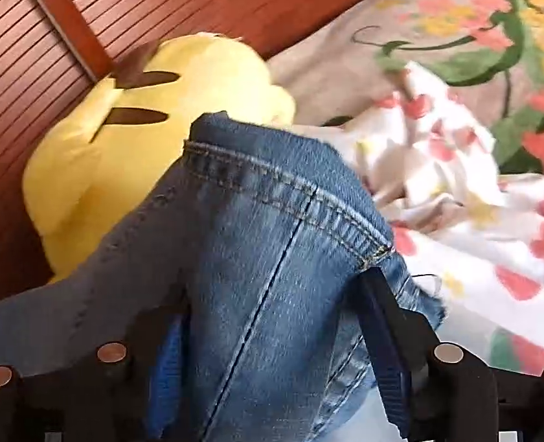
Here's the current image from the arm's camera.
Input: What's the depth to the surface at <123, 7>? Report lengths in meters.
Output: about 0.509 meters
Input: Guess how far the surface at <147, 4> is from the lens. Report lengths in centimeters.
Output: about 53.3 centimeters
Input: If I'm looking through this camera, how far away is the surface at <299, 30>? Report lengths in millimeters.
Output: about 757 millimeters
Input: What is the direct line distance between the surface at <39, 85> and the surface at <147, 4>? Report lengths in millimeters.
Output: about 209 millimeters
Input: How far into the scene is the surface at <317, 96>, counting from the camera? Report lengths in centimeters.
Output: about 59.3 centimeters
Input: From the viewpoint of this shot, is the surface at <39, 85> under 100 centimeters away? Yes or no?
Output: yes
